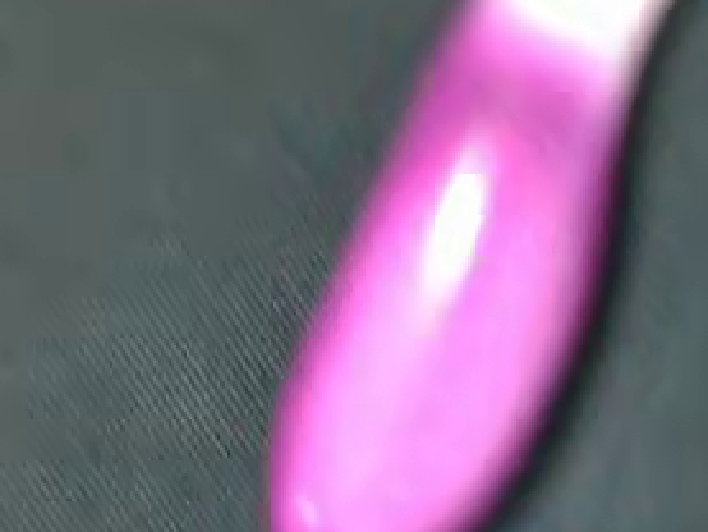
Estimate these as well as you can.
(1) what's the real distance the spot at pixel (612, 90) to the purple eggplant seen at (476, 262)
Solution: 5.0 cm
(2) what's the real distance the spot at pixel (144, 47) to the spot at pixel (67, 180)
Solution: 3.3 cm
(3) what's the real distance the spot at pixel (341, 85) to the spot at pixel (118, 205)
Solution: 5.6 cm
(4) what's the real distance the spot at pixel (691, 361) to the spot at pixel (302, 157)
Solution: 10.6 cm
